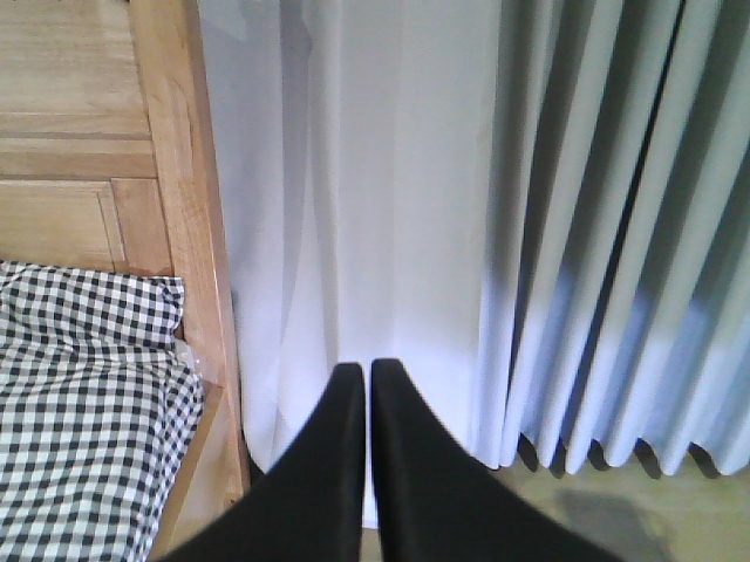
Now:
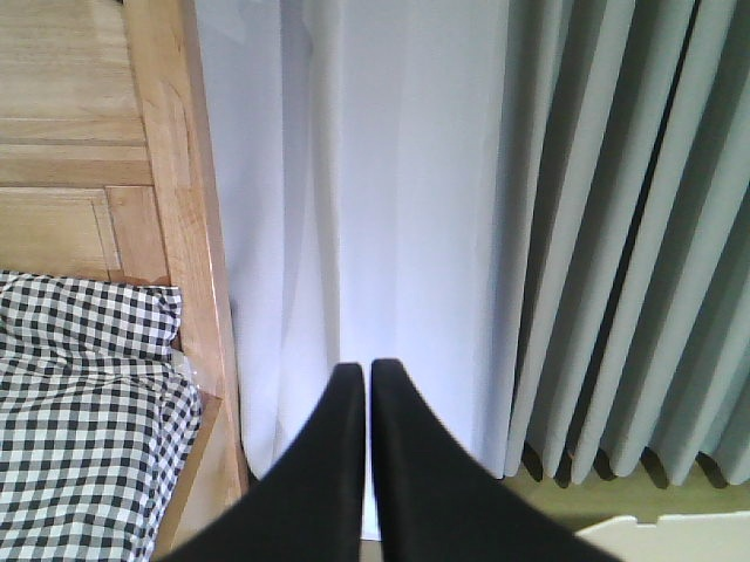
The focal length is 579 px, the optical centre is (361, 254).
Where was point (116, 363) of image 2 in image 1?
[121, 351]
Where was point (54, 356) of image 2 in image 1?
[61, 344]
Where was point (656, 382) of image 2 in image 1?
[648, 373]
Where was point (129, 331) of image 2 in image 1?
[134, 320]
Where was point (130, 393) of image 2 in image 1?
[136, 379]
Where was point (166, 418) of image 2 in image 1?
[170, 404]
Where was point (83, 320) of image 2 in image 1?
[89, 309]
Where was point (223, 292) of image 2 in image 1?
[224, 283]
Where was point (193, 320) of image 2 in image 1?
[196, 310]
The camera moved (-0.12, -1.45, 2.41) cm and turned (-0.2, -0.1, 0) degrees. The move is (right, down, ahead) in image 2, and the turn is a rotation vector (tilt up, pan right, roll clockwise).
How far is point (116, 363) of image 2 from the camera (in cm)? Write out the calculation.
Same point in image 1: (121, 351)
Lens distortion: small
Corrected for the turn = (121, 351) rotated by (0.2, 0.1, 0) degrees = (122, 349)
Parallax in y = 349 − 363 = -14 px
Pixels from centre = 349 − 254 = 95 px
Depth = (focal length × move down − pixels from centre × move ahead) / parallax = (579 × (-1.45) − 95 × 2.41) / (-14) = (-839.55 − 228.95) / (-14) = -1068.5 / (-14) = 76.3 cm
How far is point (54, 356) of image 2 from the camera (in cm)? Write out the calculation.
Same point in image 1: (61, 344)
Lens distortion: small
Corrected for the turn = (61, 344) rotated by (0.2, 0.1, 0) degrees = (62, 342)
Parallax in y = 342 − 356 = -14 px
Pixels from centre = 342 − 254 = 88 px
Depth = (focal length × move down − pixels from centre × move ahead) / parallax = (579 × (-1.45) − 88 × 2.41) / (-14) = (-839.55 − 212.08) / (-14) = -1051.63 / (-14) = 75.1 cm
